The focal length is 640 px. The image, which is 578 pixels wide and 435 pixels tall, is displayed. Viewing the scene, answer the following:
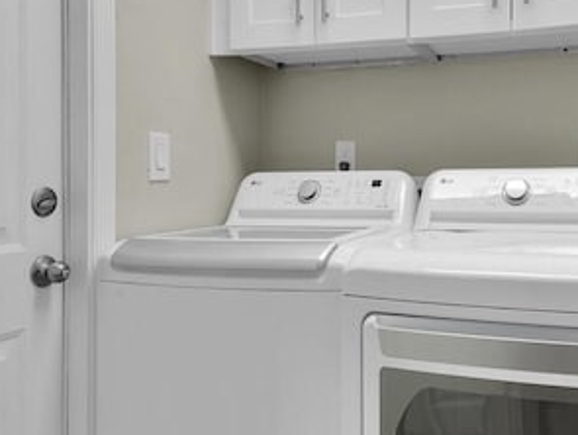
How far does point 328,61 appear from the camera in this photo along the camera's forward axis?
2186 millimetres

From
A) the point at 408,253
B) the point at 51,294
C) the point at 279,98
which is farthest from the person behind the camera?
the point at 279,98

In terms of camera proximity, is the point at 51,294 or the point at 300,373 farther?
the point at 51,294

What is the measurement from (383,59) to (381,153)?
0.32 meters

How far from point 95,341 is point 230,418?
41 cm

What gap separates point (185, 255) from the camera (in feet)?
4.84

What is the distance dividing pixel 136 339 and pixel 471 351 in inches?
30.4

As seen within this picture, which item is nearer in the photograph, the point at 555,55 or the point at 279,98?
the point at 555,55

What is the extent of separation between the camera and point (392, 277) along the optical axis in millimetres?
1242

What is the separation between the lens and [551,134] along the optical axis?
190 cm

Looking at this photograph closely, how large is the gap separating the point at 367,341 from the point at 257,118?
4.13 feet

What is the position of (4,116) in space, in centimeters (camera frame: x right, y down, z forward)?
(-58, -22, 148)

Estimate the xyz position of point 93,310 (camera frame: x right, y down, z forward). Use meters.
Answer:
(-0.44, 0.21, 1.63)

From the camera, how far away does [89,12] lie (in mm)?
1581

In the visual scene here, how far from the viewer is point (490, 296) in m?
1.13

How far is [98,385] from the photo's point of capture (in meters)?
1.63

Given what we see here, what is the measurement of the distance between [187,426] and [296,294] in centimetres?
39

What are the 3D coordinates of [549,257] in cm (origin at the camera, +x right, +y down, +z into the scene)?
(49, 8, 115)

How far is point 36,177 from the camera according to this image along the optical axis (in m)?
1.57

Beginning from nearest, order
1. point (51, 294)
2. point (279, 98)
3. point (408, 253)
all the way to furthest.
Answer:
point (408, 253)
point (51, 294)
point (279, 98)

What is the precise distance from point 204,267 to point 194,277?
0.04 meters

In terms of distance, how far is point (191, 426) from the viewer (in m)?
1.47

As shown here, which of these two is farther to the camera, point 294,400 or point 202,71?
point 202,71
